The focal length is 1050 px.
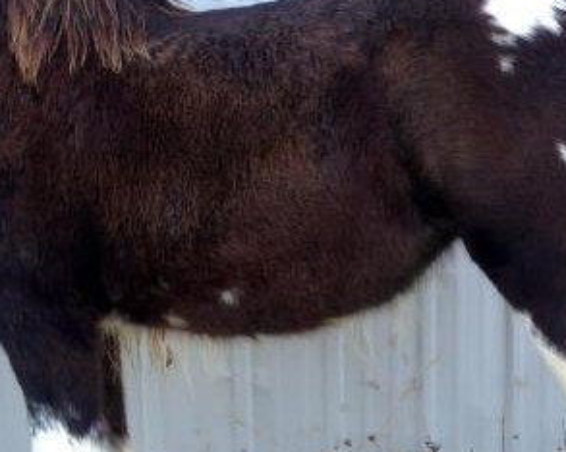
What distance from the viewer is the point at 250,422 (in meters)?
3.48

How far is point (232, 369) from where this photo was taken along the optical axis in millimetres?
3460

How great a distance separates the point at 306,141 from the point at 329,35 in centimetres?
26

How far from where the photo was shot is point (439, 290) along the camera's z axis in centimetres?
352

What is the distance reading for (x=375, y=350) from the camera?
11.5 feet

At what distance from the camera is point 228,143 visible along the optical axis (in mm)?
2459

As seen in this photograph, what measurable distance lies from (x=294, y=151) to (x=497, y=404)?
4.99ft

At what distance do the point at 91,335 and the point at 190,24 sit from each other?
0.81 metres

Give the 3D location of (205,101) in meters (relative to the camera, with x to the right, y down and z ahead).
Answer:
(-0.18, -0.29, 2.47)

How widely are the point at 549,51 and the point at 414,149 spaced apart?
388mm

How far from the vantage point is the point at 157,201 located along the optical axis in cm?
248

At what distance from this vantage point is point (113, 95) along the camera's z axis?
250 cm

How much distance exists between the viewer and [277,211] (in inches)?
97.3

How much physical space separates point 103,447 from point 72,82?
0.90 m

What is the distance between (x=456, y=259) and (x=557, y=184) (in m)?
1.11

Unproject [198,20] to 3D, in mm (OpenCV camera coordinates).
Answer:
(-212, -512, 2628)

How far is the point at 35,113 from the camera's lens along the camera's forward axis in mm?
2480

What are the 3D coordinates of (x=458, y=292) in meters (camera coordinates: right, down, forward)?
(0.57, 0.22, 3.53)
